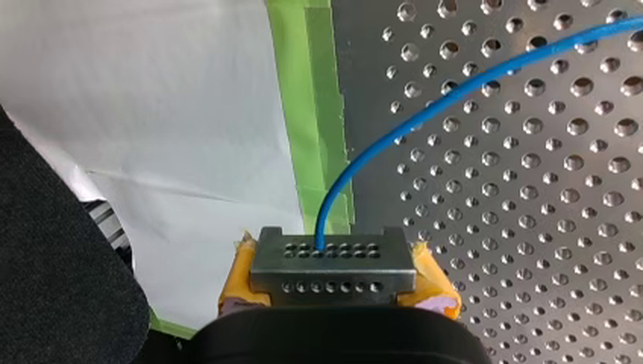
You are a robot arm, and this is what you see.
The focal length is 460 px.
the surface at (364,293) camera range ... 12 centimeters
the surface at (34,211) observed depth ... 47 centimeters
camera depth of the surface at (502,31) ... 21 centimeters
the surface at (294,294) or the surface at (602,196) in front ... the surface at (294,294)
3D distance between the surface at (364,293) and the surface at (34,211) ... 46 centimeters
the surface at (43,213) distance to camera ... 48 centimeters
the surface at (416,141) depth estimate ... 27 centimeters
dist the surface at (602,196) to the surface at (502,31) ... 10 centimeters
